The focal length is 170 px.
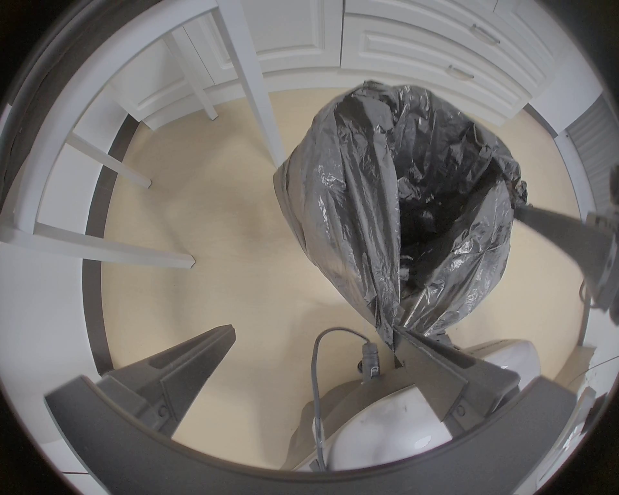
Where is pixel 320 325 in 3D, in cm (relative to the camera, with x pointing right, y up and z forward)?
(2.5, -16.7, 33.5)

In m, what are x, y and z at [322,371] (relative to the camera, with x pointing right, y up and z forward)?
(0.030, -0.275, 0.316)

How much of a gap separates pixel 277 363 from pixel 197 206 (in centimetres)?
44.2

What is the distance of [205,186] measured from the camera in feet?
1.307

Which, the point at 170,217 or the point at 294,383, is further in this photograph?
the point at 170,217

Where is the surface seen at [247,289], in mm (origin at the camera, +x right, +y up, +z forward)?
(-137, -94, 355)

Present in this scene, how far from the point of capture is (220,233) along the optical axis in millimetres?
376

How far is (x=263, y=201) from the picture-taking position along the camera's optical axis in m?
0.380

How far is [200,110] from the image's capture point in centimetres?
45.2

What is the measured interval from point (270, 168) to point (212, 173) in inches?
6.78

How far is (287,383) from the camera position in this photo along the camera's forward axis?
320 millimetres

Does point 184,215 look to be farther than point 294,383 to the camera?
Yes

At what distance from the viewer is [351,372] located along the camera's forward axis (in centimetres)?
31.2

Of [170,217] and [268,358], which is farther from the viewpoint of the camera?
[170,217]

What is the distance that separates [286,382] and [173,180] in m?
0.651

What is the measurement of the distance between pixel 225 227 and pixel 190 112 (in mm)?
552

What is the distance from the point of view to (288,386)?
31.8cm

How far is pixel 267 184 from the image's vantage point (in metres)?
0.386

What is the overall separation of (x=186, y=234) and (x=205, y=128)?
14.80 inches

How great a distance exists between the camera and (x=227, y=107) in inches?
17.36

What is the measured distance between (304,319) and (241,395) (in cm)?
27.9
